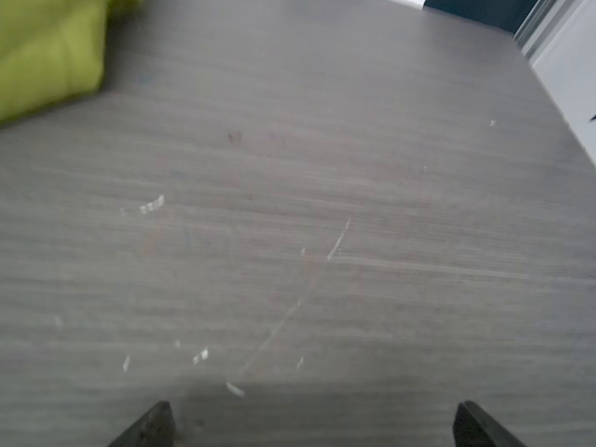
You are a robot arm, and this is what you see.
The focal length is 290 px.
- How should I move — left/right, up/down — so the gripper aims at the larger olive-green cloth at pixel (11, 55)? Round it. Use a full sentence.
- Lining the jaws up with the larger olive-green cloth at pixel (11, 55) requires a translation of 5 inches to the left and 4 inches up.
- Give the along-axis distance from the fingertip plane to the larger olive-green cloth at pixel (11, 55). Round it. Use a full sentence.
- Measured along the approach axis, the fingertips are short of the larger olive-green cloth at pixel (11, 55) by 4 inches.
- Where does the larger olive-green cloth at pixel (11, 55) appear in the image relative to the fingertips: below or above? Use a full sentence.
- In the image, the larger olive-green cloth at pixel (11, 55) is above the fingertips.
